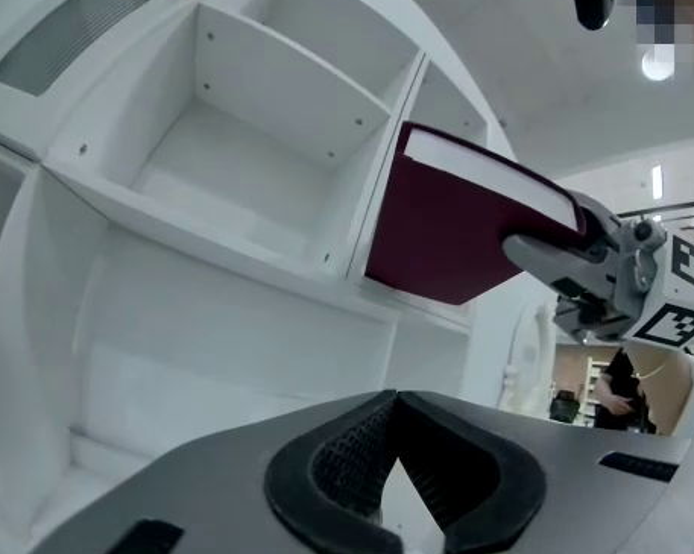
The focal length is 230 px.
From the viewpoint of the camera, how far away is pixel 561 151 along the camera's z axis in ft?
9.02

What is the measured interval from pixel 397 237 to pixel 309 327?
1.242ft

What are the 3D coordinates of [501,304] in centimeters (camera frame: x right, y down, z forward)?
(73.9, 13.4, 93.8)

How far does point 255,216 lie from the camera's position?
0.50m

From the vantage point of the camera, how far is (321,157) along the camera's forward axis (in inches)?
21.32

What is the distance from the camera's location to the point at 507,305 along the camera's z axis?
38.14 inches

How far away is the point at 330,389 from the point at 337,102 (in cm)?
62.7

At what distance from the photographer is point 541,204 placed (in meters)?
0.12

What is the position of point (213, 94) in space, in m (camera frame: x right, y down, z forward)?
(-0.313, -0.397, 0.411)

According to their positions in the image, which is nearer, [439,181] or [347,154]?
[439,181]

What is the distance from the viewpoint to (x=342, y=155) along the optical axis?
0.51 metres

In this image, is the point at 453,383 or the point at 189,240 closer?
the point at 189,240

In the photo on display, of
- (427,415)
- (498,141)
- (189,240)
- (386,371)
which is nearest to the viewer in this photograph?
(427,415)

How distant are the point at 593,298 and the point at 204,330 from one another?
0.60 m

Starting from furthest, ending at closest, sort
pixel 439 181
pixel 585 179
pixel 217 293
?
1. pixel 585 179
2. pixel 217 293
3. pixel 439 181

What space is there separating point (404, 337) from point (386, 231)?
1.428 feet

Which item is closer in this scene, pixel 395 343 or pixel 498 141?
pixel 395 343

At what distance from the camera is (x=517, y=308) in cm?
102.7

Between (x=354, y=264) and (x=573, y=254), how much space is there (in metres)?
0.25

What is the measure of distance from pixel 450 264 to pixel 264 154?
50.1 centimetres

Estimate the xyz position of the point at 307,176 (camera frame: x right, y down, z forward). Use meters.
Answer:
(-0.103, -0.249, 0.553)

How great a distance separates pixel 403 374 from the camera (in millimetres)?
541

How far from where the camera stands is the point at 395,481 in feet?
1.49
